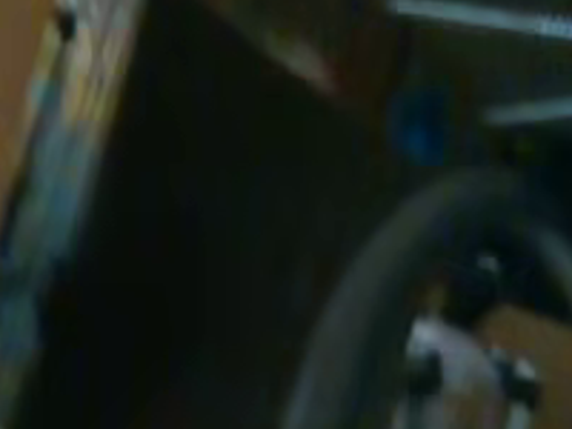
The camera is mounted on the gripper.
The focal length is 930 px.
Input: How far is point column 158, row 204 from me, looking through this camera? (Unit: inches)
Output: About 94.3 inches
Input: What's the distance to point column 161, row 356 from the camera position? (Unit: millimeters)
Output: About 2274 millimeters
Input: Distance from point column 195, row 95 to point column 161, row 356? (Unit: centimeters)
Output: About 67.7 centimeters
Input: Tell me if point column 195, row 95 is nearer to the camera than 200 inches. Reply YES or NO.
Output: YES
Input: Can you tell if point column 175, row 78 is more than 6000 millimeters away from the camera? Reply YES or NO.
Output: NO
